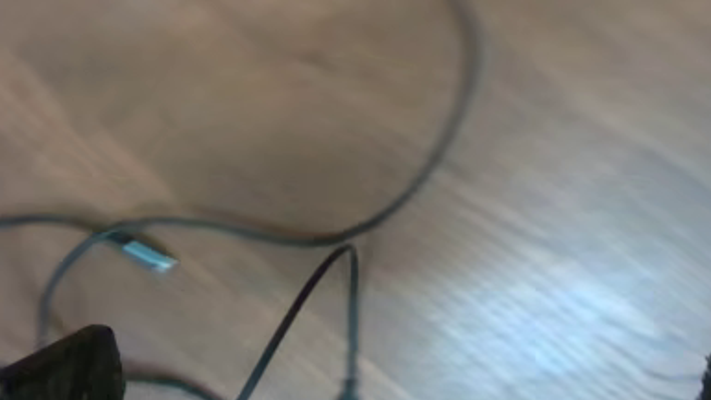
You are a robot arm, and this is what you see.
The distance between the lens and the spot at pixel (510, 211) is 14.1 in.
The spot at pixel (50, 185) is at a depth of 15.4 in.
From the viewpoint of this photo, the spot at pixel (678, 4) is 13.9 in away.
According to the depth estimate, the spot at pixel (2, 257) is 15.5 in from the camera.
